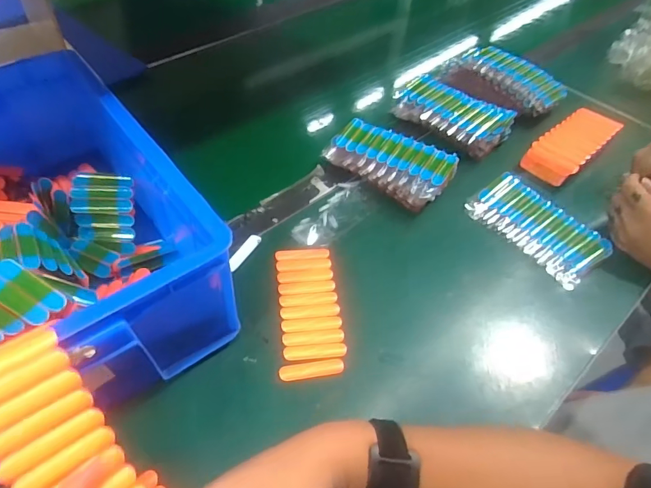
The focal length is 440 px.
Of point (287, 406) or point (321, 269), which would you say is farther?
point (321, 269)

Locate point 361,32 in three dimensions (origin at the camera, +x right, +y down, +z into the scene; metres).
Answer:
(0.149, -0.892, 1.875)

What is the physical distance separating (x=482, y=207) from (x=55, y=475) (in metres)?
0.524

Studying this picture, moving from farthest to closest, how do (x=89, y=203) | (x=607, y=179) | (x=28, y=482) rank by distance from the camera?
(x=607, y=179), (x=89, y=203), (x=28, y=482)

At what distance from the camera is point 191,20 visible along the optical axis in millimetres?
1635

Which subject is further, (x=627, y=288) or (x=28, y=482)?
(x=627, y=288)

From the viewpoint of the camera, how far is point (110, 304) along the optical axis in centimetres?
30.4

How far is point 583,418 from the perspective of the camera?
0.693m

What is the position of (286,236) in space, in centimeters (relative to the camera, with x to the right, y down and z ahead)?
(-4.8, -0.9, 53.5)

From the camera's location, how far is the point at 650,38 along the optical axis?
2.641 ft

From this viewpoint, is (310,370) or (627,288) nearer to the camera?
(310,370)

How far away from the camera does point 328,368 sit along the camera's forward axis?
0.436 meters

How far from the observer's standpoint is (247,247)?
526 millimetres

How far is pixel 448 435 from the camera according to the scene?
410mm

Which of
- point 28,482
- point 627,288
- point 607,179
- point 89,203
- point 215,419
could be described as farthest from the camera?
point 607,179

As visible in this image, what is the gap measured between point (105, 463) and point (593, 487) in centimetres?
34.2

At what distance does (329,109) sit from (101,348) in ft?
5.042

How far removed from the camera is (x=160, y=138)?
1856 millimetres

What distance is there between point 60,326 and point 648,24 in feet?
3.338

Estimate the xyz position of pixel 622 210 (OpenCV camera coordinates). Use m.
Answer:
(0.357, -0.041, 0.554)

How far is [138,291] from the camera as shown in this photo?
1.026ft

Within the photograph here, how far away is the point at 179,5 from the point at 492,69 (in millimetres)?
1347

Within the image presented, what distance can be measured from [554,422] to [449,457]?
413mm
